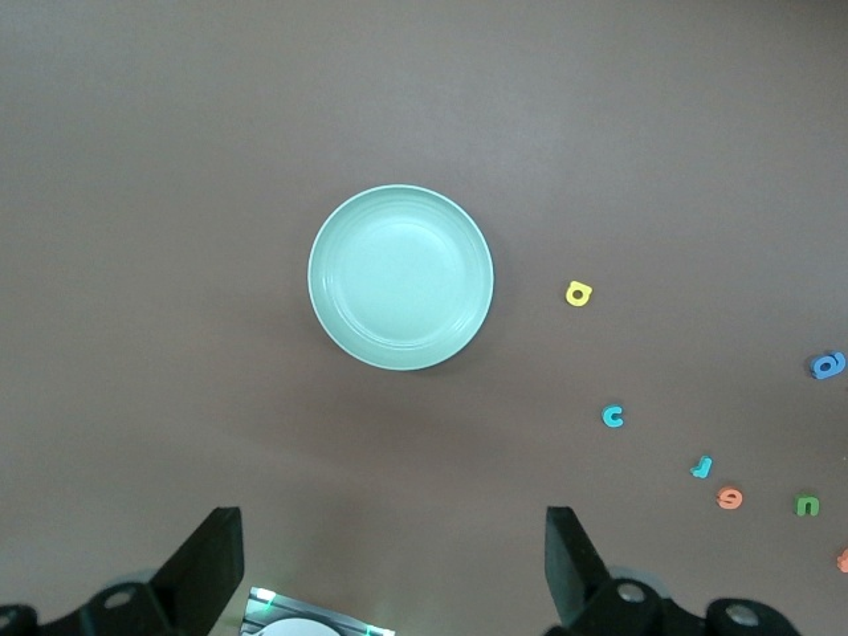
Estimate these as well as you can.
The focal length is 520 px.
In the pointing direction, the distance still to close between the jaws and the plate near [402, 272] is 40.6 centimeters.
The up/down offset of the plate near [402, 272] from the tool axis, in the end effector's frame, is 8.3 centimeters up.
